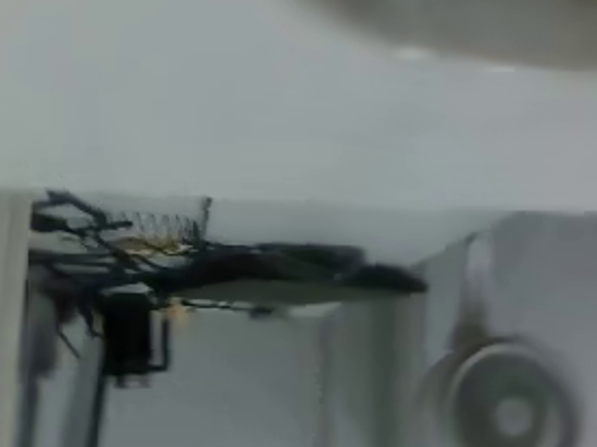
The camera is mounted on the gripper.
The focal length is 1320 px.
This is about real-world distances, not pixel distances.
direct distance point (207,361)–point (166,174): 161.5cm
camera depth of point (166,174): 64.1cm
point (46,48) depth estimate: 44.1cm
depth to point (543,278): 205.5cm
more distant: point (207,361) or point (552,152): point (207,361)
point (46,48) → point (183,378) length: 180.4cm
